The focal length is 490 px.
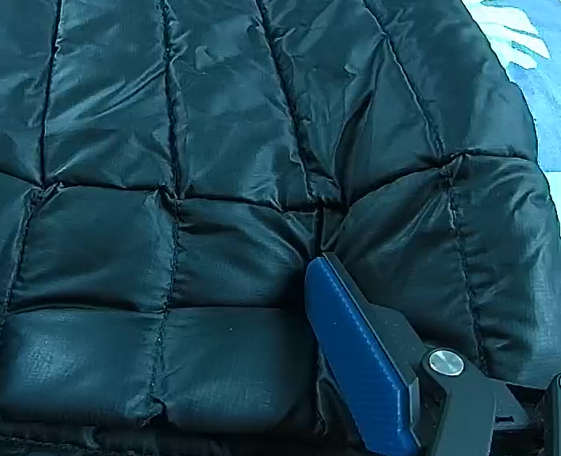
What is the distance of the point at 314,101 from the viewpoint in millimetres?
132

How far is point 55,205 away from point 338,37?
95mm

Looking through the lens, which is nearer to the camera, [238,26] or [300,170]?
[300,170]

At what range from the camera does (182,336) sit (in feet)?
0.326

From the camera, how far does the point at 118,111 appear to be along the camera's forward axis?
0.123 metres

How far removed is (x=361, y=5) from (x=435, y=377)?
11.8 cm

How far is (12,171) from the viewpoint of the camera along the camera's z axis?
0.109 metres

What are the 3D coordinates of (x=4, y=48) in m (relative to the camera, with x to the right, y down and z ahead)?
(-0.085, -0.055, 0.130)

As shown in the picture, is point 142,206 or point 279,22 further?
point 279,22

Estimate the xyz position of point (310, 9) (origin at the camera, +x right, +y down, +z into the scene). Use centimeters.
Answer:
(1.2, -6.9, 14.9)

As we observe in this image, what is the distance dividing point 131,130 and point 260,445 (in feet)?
0.271

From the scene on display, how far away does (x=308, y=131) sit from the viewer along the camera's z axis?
0.421 feet

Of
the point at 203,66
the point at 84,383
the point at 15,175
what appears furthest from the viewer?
the point at 203,66

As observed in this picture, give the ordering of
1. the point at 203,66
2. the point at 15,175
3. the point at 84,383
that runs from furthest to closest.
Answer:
the point at 203,66 > the point at 15,175 > the point at 84,383

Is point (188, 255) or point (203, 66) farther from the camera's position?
point (203, 66)

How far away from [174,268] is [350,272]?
0.039 metres

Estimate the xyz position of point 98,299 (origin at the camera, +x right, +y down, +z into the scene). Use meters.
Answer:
(-0.038, 0.016, 0.099)

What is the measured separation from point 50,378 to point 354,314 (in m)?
0.060

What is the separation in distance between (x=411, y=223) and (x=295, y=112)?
0.147ft

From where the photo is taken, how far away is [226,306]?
0.106 m

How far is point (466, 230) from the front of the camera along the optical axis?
0.349ft

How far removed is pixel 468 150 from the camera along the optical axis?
0.377 feet

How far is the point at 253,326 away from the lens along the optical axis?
0.342 feet
